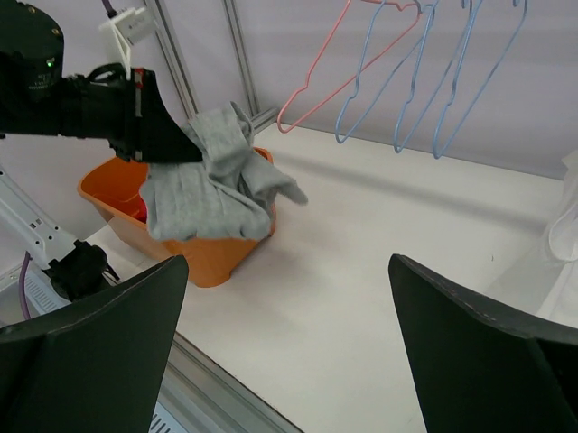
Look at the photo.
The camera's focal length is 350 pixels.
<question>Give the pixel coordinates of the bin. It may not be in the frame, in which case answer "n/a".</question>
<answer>(212,256)</answer>
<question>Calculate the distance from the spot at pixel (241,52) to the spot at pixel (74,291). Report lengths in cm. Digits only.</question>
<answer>86.9</answer>
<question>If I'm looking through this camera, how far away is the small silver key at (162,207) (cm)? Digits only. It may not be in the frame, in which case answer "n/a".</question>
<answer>n/a</answer>
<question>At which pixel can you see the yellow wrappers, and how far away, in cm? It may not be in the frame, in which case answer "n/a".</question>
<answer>n/a</answer>
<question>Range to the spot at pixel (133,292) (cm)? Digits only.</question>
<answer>10.1</answer>
